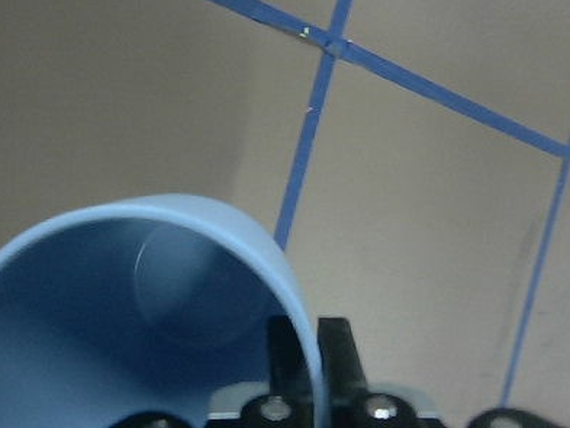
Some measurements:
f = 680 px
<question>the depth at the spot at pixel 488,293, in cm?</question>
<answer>47.6 cm</answer>
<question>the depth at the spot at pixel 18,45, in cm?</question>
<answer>25.7 cm</answer>
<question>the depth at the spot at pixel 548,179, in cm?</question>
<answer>49.4 cm</answer>
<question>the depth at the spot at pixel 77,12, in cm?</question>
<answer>26.9 cm</answer>
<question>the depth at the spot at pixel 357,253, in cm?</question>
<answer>39.2 cm</answer>
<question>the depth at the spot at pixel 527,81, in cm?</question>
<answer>45.7 cm</answer>
